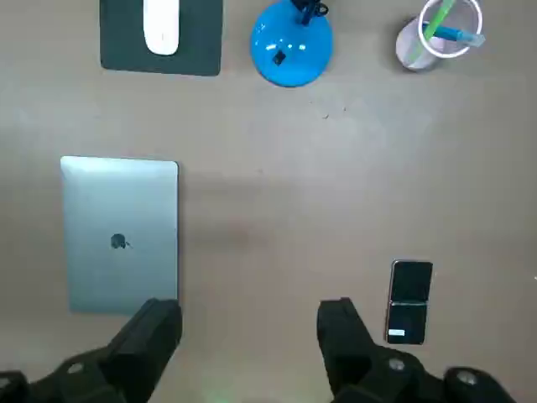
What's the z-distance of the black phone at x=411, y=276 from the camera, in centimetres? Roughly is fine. 62 centimetres
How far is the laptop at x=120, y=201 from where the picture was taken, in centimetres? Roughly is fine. 59 centimetres
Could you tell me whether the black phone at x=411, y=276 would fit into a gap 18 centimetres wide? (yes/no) yes
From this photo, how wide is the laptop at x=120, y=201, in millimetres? 216 millimetres
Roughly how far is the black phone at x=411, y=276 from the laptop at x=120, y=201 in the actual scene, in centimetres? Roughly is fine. 57 centimetres
